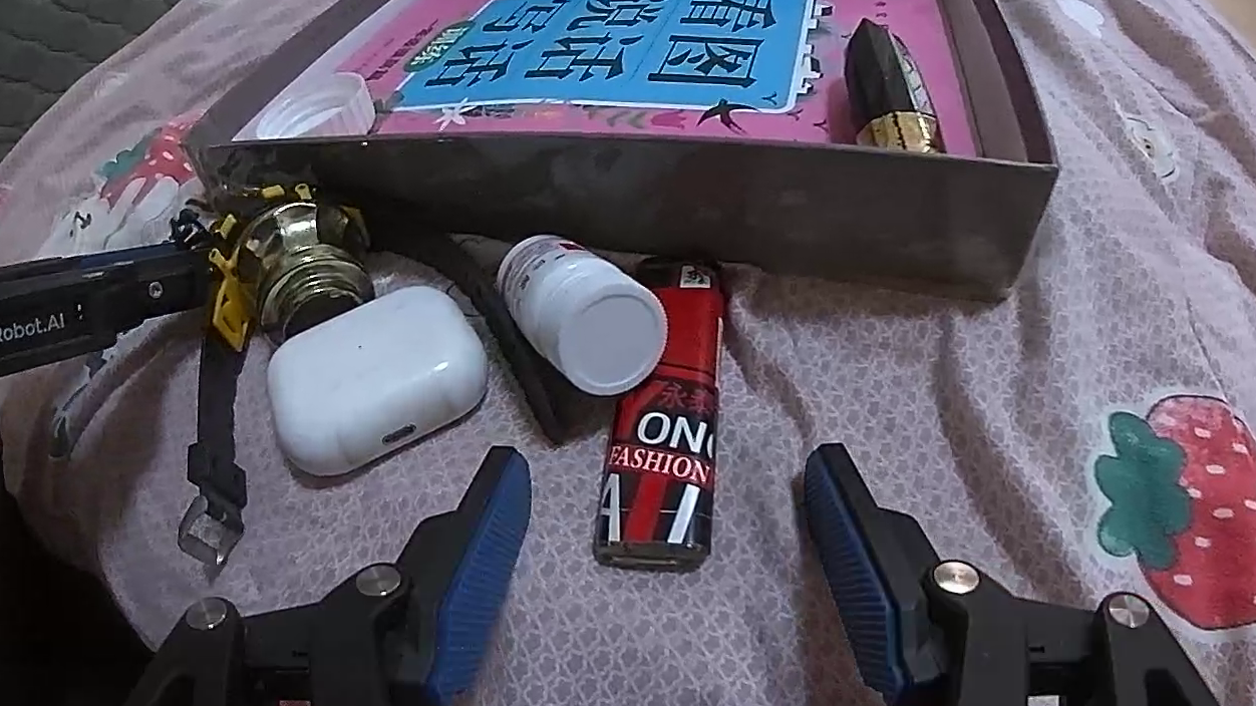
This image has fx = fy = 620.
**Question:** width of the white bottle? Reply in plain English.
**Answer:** 2.5 cm wide.

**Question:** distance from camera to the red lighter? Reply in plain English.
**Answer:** 12.7 cm from the camera.

